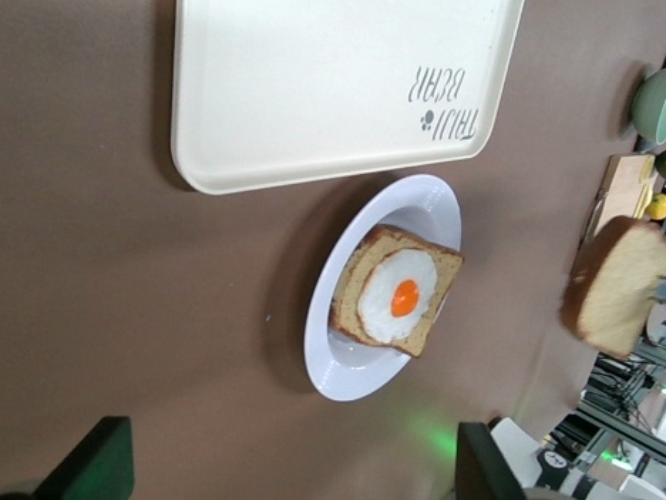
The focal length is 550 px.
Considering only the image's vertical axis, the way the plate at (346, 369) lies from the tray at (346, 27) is down.
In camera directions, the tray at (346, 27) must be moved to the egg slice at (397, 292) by 4.8 cm to the right, 19.5 cm down and 10.4 cm forward.
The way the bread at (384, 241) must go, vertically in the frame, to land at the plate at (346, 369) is down.
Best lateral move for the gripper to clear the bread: left.
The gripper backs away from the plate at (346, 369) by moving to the left.
